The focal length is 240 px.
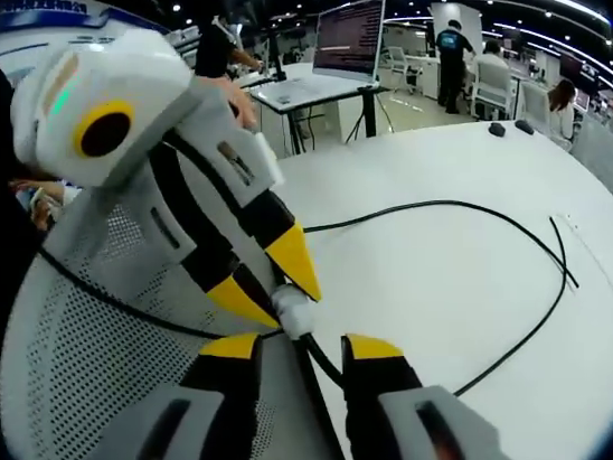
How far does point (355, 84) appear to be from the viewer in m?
0.479

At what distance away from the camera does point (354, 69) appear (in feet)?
1.659

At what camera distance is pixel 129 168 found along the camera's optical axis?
8.9 centimetres

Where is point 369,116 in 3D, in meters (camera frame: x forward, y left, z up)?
(0.677, -0.202, 0.362)

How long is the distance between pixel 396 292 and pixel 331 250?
4.33 inches

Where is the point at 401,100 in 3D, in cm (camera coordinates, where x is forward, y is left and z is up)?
(348.6, -166.9, 229.8)

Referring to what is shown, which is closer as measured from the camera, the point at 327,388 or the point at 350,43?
the point at 327,388

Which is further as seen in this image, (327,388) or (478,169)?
(478,169)

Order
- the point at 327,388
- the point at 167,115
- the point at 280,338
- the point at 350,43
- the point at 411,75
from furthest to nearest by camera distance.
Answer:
the point at 411,75, the point at 350,43, the point at 280,338, the point at 327,388, the point at 167,115

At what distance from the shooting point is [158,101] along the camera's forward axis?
6.9 cm

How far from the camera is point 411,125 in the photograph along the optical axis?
2.576 metres

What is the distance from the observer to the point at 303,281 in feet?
0.405

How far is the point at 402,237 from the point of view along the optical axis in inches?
12.85

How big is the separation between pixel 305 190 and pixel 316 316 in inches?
9.89

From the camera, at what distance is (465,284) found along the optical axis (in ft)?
0.823

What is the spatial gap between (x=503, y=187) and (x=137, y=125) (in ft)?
1.891

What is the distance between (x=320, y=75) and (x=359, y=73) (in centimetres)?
22.0

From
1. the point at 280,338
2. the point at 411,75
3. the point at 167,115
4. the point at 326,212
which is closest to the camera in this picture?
the point at 167,115

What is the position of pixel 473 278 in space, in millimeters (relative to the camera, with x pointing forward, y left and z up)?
(254, -224, -63)

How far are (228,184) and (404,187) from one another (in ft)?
1.237

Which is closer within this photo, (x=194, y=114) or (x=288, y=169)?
(x=194, y=114)

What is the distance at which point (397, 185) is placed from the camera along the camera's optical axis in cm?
41.8

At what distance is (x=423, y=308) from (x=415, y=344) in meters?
0.046
